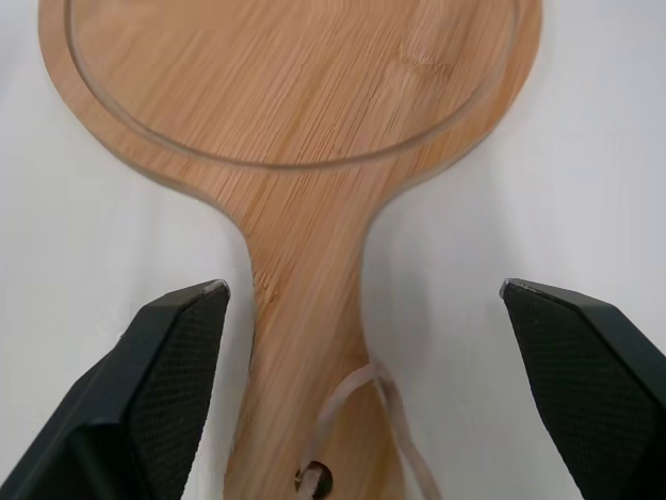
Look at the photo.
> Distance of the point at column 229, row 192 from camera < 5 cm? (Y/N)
N
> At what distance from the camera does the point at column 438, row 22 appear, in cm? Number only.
14.4
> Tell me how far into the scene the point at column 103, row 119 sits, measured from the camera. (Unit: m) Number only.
0.133
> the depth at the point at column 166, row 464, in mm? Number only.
67
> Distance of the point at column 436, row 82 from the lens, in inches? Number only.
5.4
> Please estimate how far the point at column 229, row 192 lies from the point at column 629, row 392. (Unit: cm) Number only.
10.3
